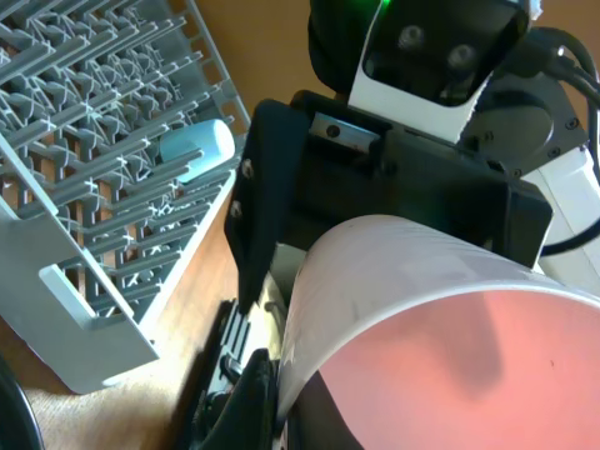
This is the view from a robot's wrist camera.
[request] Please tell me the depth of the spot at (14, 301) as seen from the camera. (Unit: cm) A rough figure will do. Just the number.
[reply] 30
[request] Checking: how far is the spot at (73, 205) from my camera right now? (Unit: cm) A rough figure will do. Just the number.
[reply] 41
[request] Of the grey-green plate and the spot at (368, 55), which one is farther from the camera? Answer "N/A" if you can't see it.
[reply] N/A
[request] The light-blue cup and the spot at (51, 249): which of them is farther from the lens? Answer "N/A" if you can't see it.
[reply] light-blue cup
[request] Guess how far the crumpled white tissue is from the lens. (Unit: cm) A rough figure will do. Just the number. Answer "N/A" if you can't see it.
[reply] N/A
